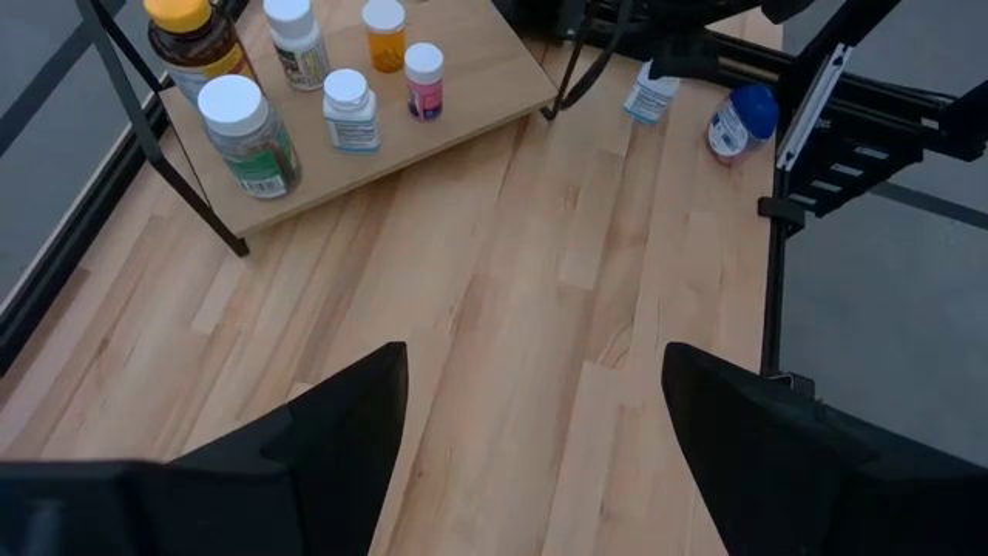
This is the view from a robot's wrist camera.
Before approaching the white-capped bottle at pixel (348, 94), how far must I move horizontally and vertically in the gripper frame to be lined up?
You'd move 15.0 cm left and 6.2 cm up.
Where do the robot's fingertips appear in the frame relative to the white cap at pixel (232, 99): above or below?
The robot's fingertips appear below the white cap at pixel (232, 99) in the frame.
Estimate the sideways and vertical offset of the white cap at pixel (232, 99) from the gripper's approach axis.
Shift 22.9 cm left and 5.8 cm up.
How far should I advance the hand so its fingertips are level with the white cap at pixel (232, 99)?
Approx. 33.6 cm.
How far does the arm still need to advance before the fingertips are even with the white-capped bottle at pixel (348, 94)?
Close to 39.5 cm.
